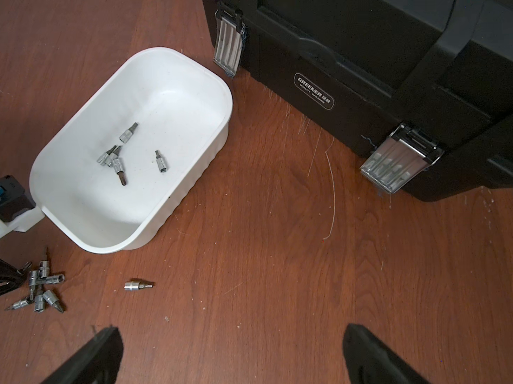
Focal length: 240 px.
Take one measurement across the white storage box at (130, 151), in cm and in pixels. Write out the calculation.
Real size ≈ 24.5 cm
Edges: (65, 233), (200, 65)
Apparent size = sqrt((200 - 65)^2 + (233 - 65)^2) = 216 px
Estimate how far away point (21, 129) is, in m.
0.367
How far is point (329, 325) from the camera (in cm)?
26.8
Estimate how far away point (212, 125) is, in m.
0.347
